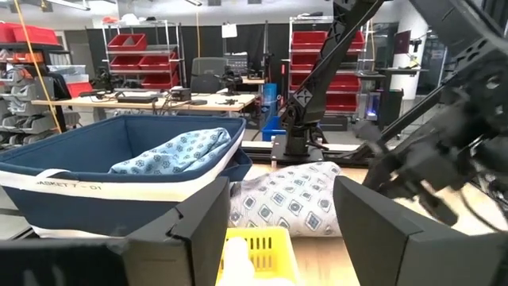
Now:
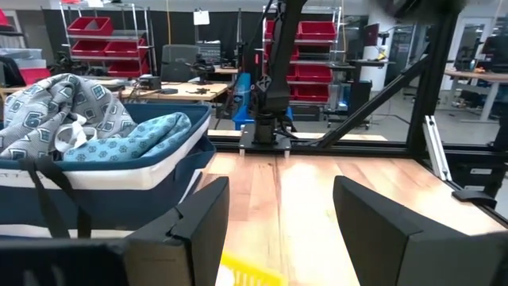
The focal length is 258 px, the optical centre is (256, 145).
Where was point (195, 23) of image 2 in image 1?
[223, 36]
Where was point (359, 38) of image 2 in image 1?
[389, 45]
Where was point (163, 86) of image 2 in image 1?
[193, 98]
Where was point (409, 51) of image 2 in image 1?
[443, 57]
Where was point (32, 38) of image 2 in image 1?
[76, 55]
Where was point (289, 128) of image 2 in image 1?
[320, 139]
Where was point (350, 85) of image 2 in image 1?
[379, 94]
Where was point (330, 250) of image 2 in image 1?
hidden
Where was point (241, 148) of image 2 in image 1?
[273, 160]
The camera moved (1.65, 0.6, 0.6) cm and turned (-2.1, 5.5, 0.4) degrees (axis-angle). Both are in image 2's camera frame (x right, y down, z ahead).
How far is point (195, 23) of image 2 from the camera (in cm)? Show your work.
Same point in image 1: (223, 36)
Lens distortion: small
Corrected for the turn = (223, 36) rotated by (2.1, -5.5, -0.4) degrees = (196, 23)
Shift in x = 196 - 195 = 1 px, too small to triangulate
Depth ≈ 368.1 cm
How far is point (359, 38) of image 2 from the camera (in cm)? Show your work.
Same point in image 1: (389, 45)
Lens distortion: small
Corrected for the turn = (389, 45) rotated by (2.1, -5.5, -0.4) degrees = (360, 38)
Shift in x = 360 - 359 = 1 px, too small to triangulate
Depth ≈ 375.1 cm
